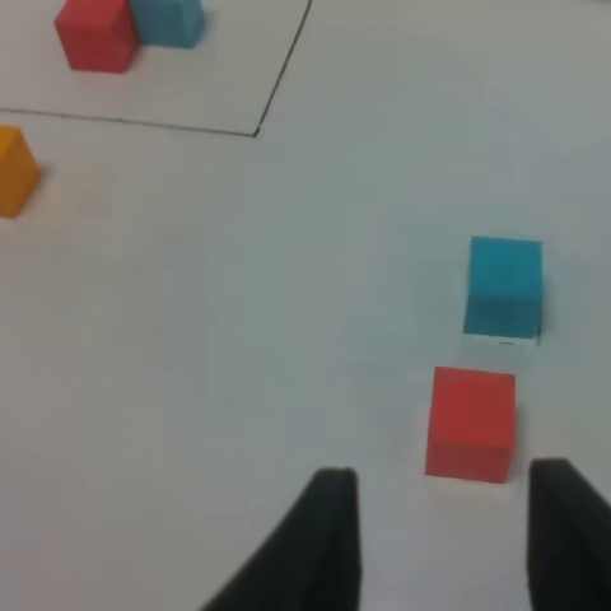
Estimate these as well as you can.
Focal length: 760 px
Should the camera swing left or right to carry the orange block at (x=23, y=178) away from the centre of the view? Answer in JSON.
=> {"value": "right"}
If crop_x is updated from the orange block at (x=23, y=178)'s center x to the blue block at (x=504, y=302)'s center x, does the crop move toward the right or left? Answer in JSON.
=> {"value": "right"}
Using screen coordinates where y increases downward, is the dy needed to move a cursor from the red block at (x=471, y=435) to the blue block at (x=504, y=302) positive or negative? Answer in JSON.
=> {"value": "negative"}
